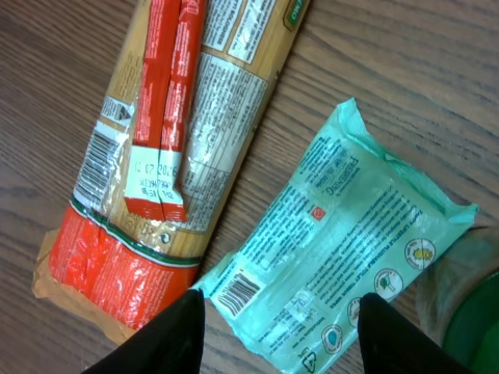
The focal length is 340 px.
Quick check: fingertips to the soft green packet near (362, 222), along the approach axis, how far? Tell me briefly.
Approximately 5.5 cm.
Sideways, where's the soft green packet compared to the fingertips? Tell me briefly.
Looks like 3.4 cm to the right.
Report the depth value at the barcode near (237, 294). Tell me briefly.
Maybe 16.4 cm.
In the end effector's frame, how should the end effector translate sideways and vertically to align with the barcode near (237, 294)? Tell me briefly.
Shift 2.3 cm to the left and 4.5 cm down.
